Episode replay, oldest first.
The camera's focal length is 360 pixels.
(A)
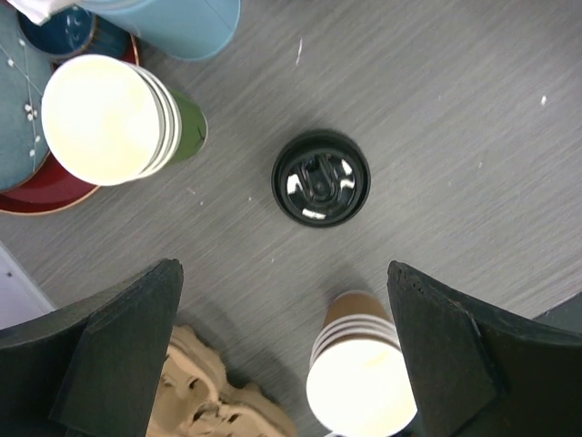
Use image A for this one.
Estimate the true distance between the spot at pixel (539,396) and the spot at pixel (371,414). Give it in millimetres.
256 mm
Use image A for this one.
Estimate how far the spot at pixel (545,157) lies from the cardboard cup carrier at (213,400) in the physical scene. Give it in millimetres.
412 mm
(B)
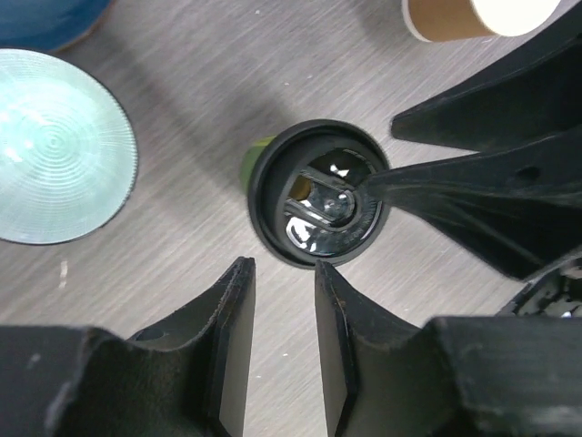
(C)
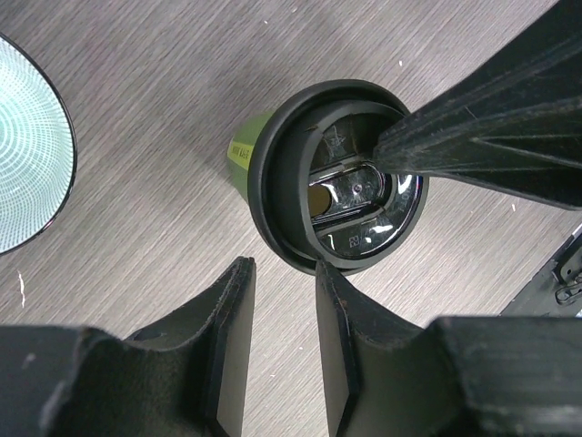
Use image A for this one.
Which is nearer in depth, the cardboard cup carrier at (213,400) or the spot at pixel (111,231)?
the cardboard cup carrier at (213,400)
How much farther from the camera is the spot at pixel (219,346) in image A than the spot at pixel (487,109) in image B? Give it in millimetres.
283 mm
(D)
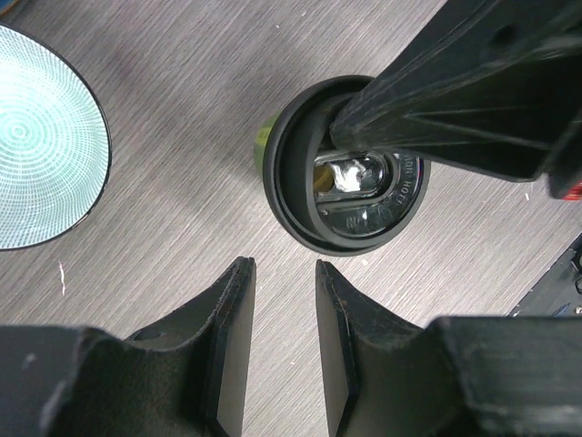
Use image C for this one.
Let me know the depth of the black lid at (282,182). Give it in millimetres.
144 mm
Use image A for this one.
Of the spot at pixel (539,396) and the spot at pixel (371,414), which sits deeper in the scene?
the spot at pixel (371,414)
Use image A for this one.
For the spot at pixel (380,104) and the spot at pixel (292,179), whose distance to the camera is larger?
the spot at pixel (380,104)
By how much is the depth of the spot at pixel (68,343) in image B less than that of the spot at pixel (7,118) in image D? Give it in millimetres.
176 mm
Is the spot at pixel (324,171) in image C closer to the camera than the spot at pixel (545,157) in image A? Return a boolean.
true
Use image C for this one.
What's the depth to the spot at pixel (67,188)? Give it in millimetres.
170 mm
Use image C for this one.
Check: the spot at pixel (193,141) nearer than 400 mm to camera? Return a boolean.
true
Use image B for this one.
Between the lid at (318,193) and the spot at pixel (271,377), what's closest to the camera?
the lid at (318,193)
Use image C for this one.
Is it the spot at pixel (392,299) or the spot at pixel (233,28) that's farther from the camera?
the spot at pixel (392,299)
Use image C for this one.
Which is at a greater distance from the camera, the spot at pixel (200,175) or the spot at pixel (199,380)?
the spot at pixel (200,175)
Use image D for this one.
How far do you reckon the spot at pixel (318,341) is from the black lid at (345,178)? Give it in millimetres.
212 mm
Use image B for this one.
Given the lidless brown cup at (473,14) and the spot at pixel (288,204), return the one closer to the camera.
the spot at pixel (288,204)
